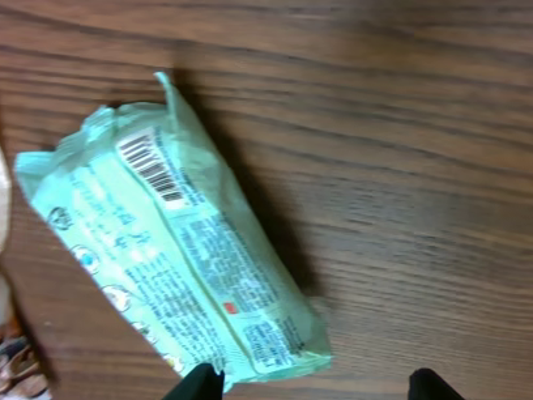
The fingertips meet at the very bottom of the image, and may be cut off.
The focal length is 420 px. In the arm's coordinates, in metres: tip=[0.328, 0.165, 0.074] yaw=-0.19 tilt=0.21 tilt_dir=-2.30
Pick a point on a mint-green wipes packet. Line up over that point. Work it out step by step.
Mint-green wipes packet: at (135, 194)
Where the gripper would land: (351, 204)
Error right in the picture ≈ -0.071 m
Error up in the picture ≈ 0.012 m
Picture right, in the arm's axes = (cos(yaw), sin(yaw)) = (cos(-0.19), sin(-0.19)) = (0.982, -0.189)
Picture up, in the arm's axes = (-sin(yaw), cos(yaw)) = (0.189, 0.982)
Move = error right × picture right + error up × picture up = -0.071 × (0.982, -0.189) + 0.012 × (0.189, 0.982) = (-0.067, 0.025) m
Goal = tip + move = (0.328, 0.165) + (-0.067, 0.025) = (0.261, 0.190) m
Distance to move = √((-0.067)² + 0.025²) = 0.072 m
Lined up before moving (within 0.02 m)? 0.072 ≥ 0.02, so no
